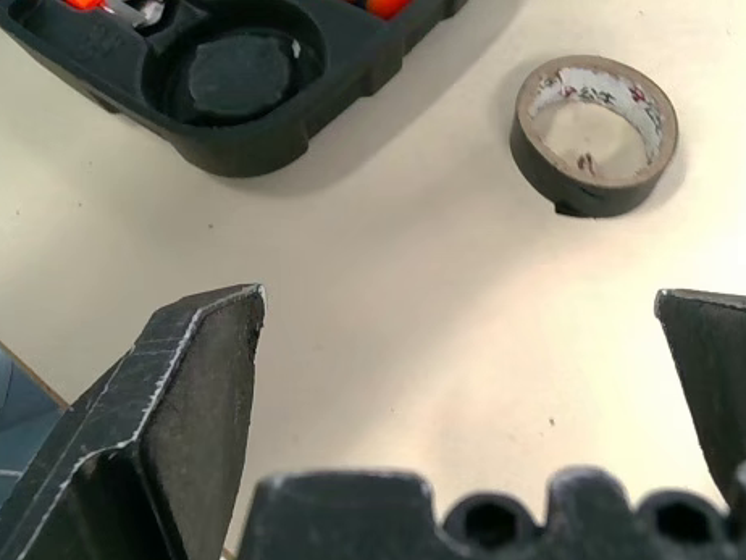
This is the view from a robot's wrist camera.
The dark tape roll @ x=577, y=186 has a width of 50 mm.
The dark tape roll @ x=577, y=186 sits 198 mm from the camera.
